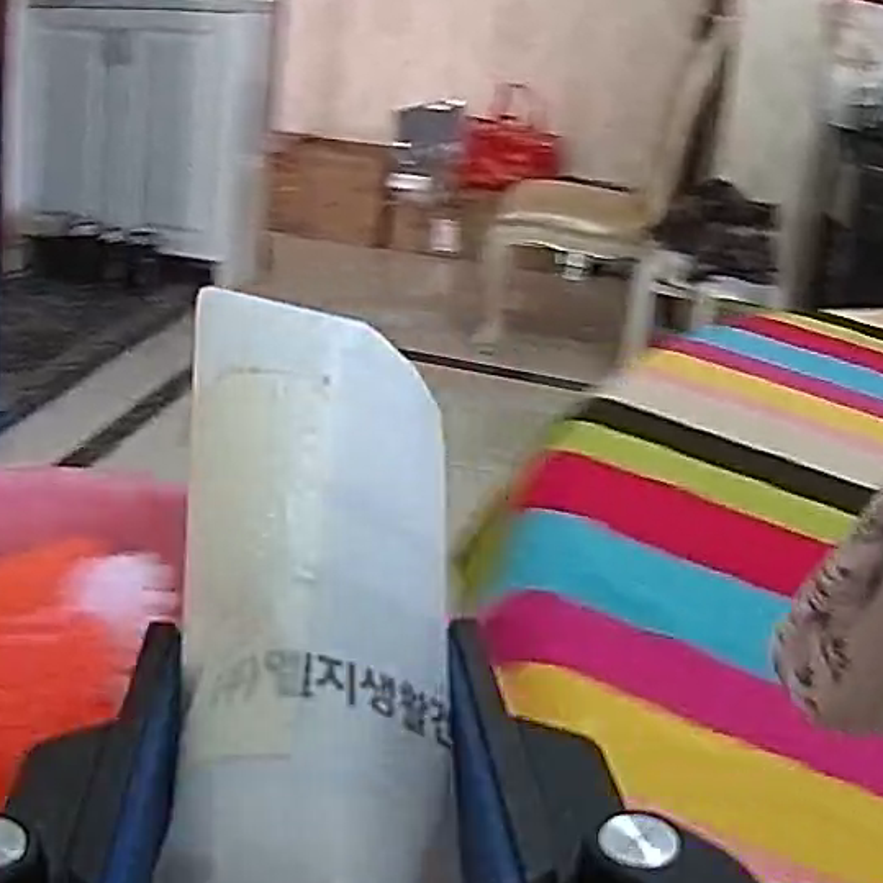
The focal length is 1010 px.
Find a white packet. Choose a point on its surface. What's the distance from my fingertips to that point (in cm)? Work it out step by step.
Where the fingertips would meet: at (312, 668), depth ~ 13.1 cm
White packet: at (305, 870), depth ~ 8.4 cm
Forward = object depth - fingertip depth = 8.4 - 13.1 = -4.7 cm
Right of the fingertips ~ -0.1 cm
Down from the fingertips ~ 0.7 cm
Distance = sqrt(forward**2 + right**2 + down**2) = sqrt((-4.7)**2 + (-0.1)**2 + 0.7**2) = 4.8 cm
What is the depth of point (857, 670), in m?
0.160
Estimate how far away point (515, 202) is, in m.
3.064
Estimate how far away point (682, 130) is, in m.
2.766
